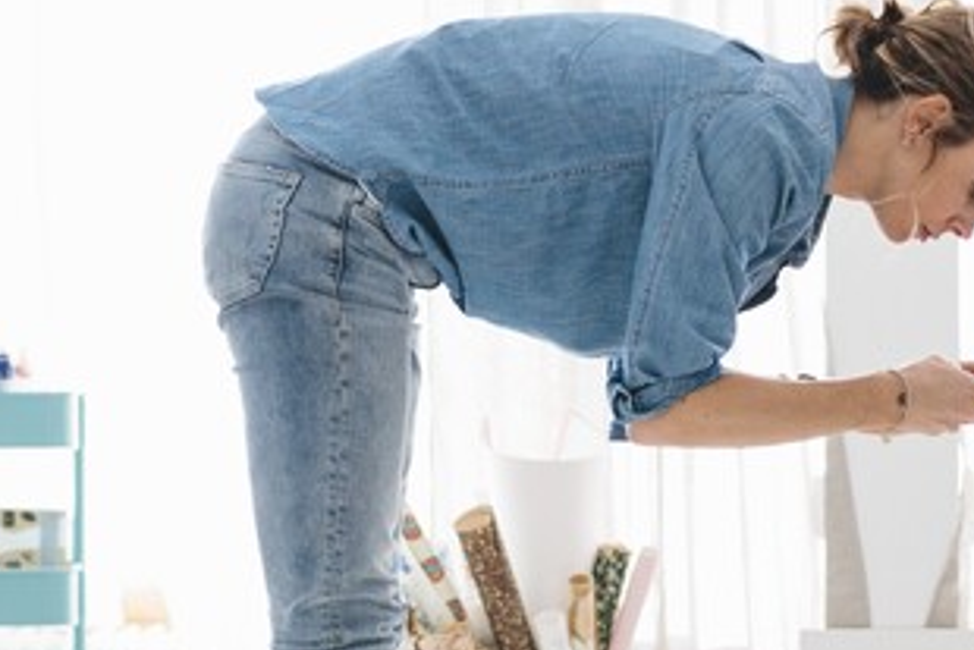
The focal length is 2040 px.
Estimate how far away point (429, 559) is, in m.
2.977
